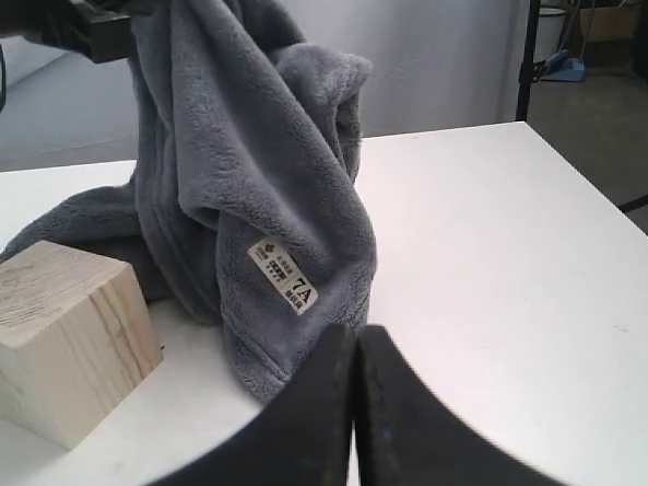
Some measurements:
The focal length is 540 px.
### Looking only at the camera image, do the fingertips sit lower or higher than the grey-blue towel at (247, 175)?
Lower

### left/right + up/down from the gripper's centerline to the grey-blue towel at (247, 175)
2.1 inches to the left; 0.2 inches up

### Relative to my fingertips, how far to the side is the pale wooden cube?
5.8 inches to the left

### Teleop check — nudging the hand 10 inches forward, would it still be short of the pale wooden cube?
No

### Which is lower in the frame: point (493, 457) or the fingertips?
Point (493, 457)

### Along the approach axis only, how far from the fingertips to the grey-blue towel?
7.4 inches

